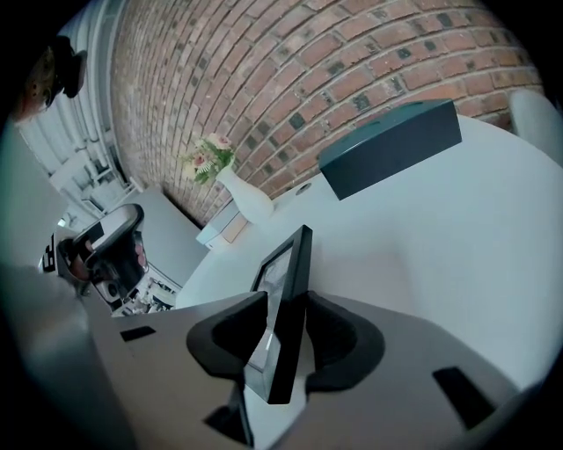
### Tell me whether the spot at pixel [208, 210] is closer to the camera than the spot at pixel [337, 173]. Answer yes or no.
no

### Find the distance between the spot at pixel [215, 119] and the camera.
412 mm

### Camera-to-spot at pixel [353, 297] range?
107 mm

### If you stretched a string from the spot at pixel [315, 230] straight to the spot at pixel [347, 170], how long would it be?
110 mm

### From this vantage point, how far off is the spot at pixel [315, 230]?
221 mm

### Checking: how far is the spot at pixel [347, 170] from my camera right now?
183 mm

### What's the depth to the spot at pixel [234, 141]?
465 mm

